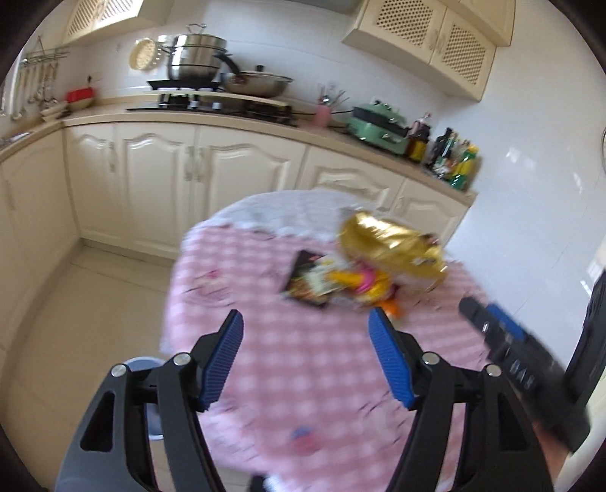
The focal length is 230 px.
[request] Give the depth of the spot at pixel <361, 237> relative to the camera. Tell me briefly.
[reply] Seen from the camera, the spot at pixel <361, 237> lies at a depth of 9.5 inches.
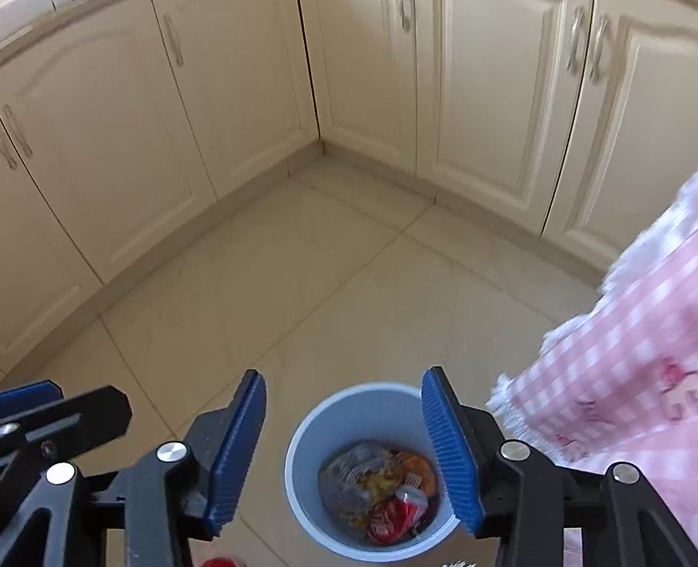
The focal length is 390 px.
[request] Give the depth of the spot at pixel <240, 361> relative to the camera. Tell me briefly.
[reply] Seen from the camera, the spot at pixel <240, 361> lies at a depth of 34.1 inches.
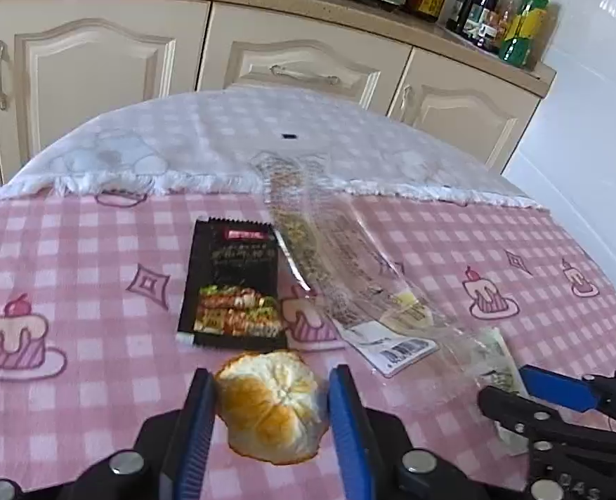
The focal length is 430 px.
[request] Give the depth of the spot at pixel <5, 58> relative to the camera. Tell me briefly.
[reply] Seen from the camera, the spot at pixel <5, 58> lies at a depth of 22.8 inches.
